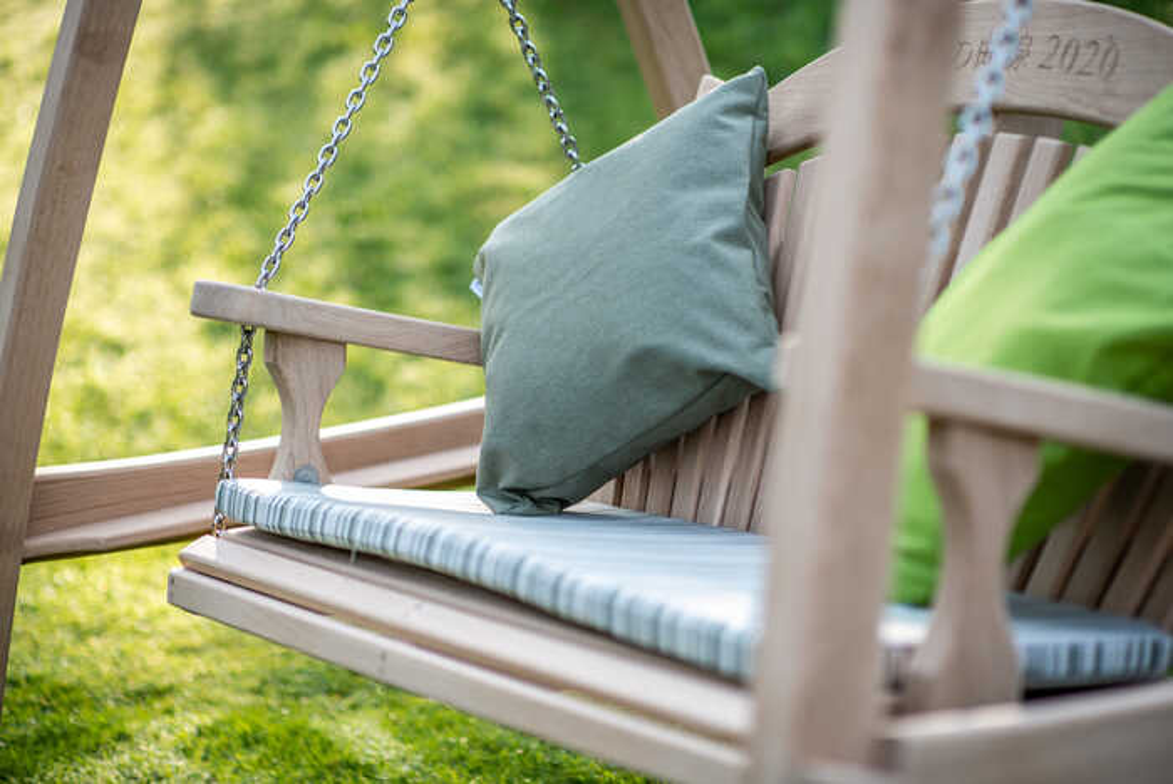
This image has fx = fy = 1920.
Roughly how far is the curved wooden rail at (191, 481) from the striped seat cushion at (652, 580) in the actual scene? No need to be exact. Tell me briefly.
About 1.0 metres.
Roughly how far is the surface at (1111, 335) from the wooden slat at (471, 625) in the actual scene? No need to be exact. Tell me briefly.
About 0.6 metres.
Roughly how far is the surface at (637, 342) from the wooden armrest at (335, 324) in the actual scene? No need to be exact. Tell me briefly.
About 0.4 metres.
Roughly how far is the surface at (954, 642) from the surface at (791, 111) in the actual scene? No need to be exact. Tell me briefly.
About 1.0 metres.
